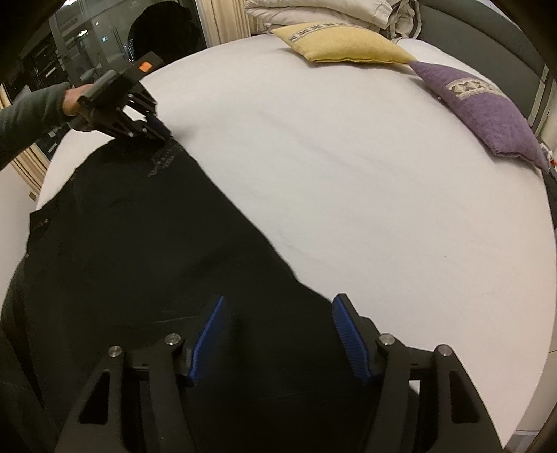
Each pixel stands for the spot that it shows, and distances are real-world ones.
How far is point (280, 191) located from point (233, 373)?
0.163 meters

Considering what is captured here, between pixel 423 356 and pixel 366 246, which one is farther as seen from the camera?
pixel 366 246

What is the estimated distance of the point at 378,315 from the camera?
0.138 meters

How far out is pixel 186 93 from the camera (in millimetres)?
395

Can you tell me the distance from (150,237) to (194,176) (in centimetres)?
8.4

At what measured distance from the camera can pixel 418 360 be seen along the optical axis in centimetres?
6.2

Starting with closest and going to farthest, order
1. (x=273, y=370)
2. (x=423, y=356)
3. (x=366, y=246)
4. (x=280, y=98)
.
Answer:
(x=423, y=356), (x=273, y=370), (x=366, y=246), (x=280, y=98)

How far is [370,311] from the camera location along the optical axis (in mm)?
140

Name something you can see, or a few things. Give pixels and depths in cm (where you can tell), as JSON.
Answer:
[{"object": "yellow pillow", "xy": [341, 43]}, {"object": "folded pale duvet", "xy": [331, 13]}, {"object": "purple pillow", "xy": [480, 108]}, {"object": "pants", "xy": [139, 244], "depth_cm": 17.3}, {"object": "bed sheet", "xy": [348, 174]}]

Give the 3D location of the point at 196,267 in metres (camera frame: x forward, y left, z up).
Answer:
(0.161, 0.064, -0.021)

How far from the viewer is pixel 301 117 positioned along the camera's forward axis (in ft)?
0.900

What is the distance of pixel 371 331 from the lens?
0.082 metres

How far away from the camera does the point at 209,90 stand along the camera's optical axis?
37.9 cm

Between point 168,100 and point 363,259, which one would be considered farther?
point 168,100

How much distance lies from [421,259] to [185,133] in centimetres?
35.5

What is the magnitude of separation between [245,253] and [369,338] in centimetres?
11.5

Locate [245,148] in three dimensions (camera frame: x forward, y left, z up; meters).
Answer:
(0.243, 0.038, 0.114)

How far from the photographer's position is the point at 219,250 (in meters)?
0.168
